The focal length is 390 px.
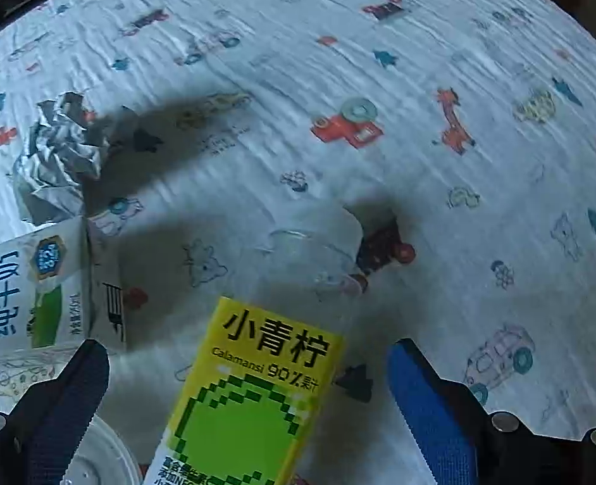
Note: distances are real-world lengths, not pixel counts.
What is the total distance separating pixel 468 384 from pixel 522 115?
178 millimetres

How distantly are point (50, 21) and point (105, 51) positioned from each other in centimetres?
14.6

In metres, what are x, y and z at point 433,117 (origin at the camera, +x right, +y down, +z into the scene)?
(0.087, -0.077, 0.227)

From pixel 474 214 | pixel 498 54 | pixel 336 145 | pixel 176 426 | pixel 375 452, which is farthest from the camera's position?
pixel 498 54

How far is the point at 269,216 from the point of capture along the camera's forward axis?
0.207 metres

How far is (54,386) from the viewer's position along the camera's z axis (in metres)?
0.078

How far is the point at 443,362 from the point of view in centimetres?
17.2

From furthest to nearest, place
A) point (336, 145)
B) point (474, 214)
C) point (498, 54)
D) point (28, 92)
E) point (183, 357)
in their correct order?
point (28, 92), point (498, 54), point (336, 145), point (474, 214), point (183, 357)

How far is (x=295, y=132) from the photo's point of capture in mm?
227

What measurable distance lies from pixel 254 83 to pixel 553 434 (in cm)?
27.7

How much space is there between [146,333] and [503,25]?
35.5cm

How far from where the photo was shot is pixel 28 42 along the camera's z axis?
31.2 centimetres

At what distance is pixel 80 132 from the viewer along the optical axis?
17.3cm

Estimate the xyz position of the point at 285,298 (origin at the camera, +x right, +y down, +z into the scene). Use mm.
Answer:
(-5, 21, 149)

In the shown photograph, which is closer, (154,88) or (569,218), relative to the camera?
(569,218)

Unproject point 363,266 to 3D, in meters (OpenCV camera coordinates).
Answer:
(0.033, 0.012, 0.193)

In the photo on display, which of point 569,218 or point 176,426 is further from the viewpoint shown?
point 569,218

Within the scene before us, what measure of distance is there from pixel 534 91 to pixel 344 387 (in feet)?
0.793

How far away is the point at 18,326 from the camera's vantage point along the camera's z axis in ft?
0.477

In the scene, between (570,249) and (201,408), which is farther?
(570,249)

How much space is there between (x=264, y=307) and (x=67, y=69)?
0.953ft

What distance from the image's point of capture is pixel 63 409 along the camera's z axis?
7.5cm

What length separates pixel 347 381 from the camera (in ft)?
0.565
